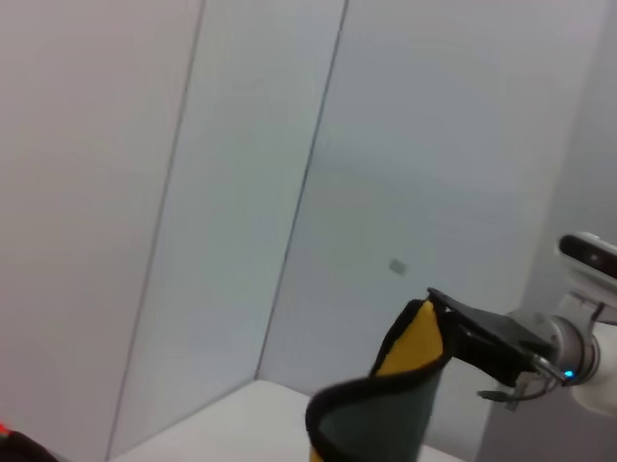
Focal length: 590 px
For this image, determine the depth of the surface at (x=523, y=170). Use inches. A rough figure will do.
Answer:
35 inches or so.
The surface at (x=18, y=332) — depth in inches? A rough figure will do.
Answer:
Roughly 21 inches.
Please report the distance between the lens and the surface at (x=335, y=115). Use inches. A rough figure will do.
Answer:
Roughly 37 inches from the viewpoint.
